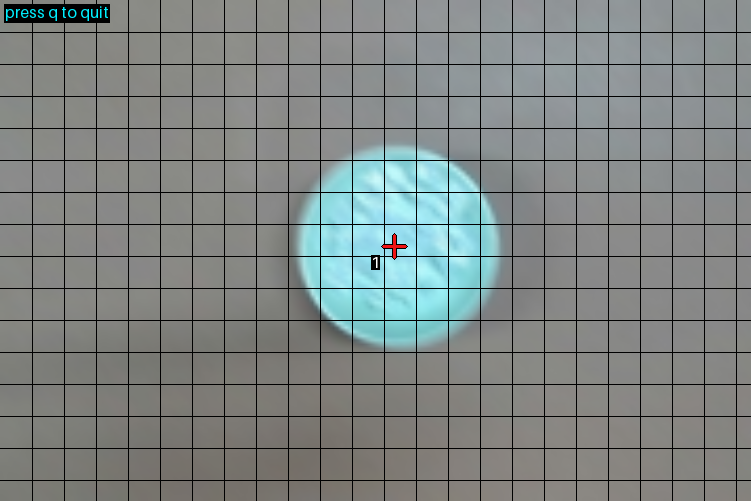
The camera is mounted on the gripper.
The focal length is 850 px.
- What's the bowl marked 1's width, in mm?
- About 138 mm.
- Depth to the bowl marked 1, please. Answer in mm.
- About 600 mm.
